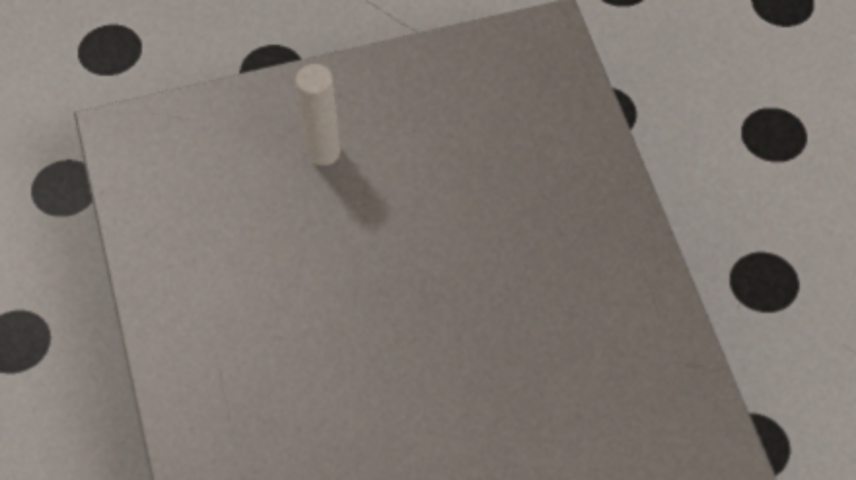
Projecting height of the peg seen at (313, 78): 24 millimetres
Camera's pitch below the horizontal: 59°
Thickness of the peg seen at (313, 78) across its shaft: 7 millimetres
